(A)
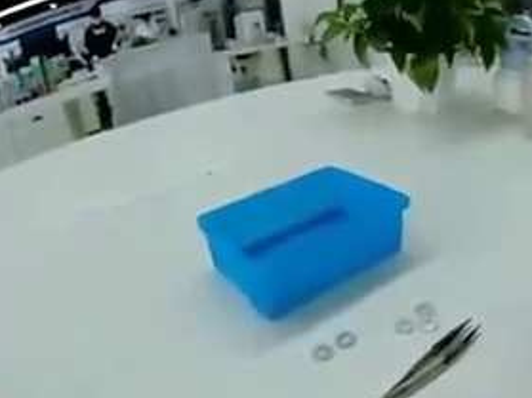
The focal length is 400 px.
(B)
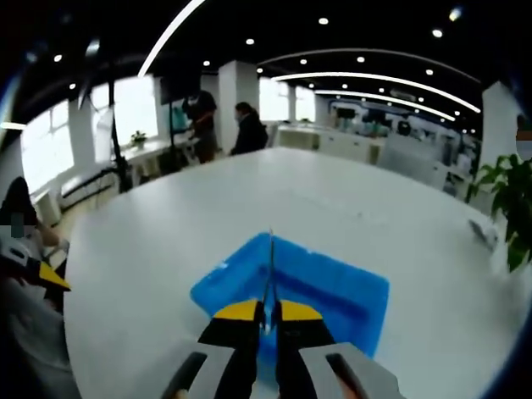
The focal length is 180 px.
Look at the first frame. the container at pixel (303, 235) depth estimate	0.418 m
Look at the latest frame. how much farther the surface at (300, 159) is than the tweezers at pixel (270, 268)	0.573 m
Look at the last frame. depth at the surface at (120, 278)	0.196 m
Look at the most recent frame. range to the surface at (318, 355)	0.044 m
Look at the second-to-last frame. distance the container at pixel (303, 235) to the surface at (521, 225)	0.243 m
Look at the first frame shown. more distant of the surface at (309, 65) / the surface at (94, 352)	the surface at (309, 65)
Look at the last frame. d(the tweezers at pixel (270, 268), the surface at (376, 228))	0.240 m
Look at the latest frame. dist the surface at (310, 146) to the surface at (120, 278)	3.537 m
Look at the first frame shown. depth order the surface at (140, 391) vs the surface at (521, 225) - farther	the surface at (521, 225)
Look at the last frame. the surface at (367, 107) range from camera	4.300 m
